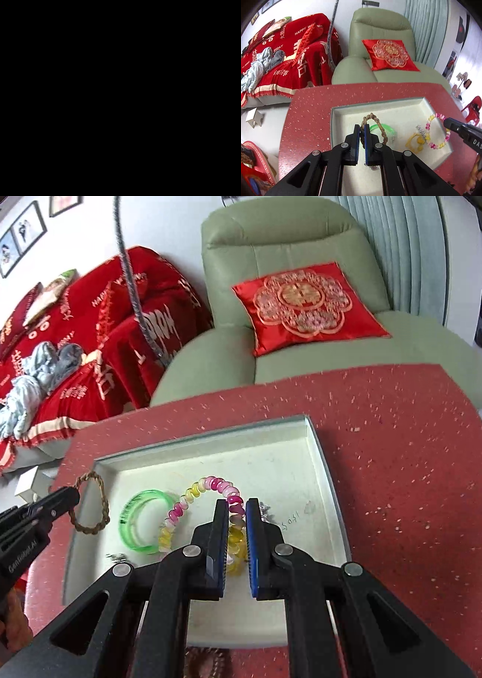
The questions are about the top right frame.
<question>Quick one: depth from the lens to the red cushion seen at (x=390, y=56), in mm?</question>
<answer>621 millimeters</answer>
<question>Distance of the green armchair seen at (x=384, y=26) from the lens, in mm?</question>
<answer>710 millimeters</answer>
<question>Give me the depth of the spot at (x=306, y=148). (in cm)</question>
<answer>17.3 centimeters</answer>
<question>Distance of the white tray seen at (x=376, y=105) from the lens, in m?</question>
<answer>0.241 meters</answer>
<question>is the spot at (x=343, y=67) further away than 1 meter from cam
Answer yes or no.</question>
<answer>no</answer>
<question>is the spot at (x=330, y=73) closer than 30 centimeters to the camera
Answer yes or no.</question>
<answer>no</answer>
